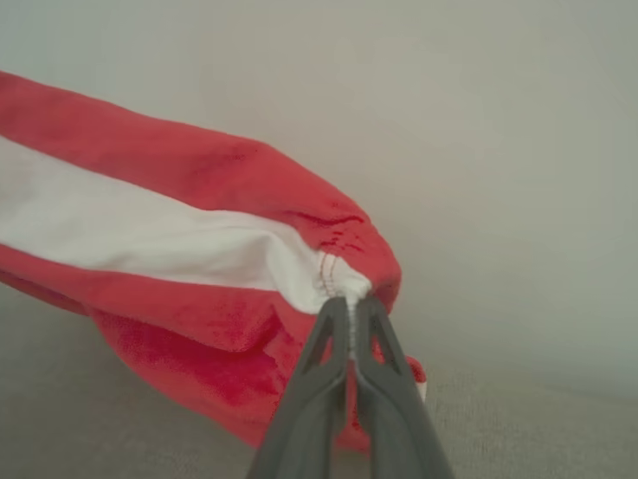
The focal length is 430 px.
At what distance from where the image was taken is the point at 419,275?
37.6 cm

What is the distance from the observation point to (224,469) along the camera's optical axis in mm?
247

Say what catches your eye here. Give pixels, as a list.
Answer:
- garment [71,212]

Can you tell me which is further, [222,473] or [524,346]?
[524,346]

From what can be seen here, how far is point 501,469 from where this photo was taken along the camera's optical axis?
24.3 centimetres

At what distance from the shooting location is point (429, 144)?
331mm

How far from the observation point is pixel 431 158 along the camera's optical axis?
33.5 cm

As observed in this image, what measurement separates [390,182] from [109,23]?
0.264 m

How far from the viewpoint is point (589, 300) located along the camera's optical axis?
33.0 centimetres

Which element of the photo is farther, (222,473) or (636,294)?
(636,294)

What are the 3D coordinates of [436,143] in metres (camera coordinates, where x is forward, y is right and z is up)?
(0.329, 0.090, 0.073)

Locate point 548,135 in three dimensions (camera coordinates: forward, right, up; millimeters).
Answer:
(299, 164, 75)

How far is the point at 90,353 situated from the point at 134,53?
0.250 metres

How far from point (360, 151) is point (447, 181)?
0.074 meters

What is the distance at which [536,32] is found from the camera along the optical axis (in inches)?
10.98

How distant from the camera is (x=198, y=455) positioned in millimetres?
256

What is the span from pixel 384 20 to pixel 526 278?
22.6cm

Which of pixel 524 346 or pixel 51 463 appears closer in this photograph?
pixel 51 463
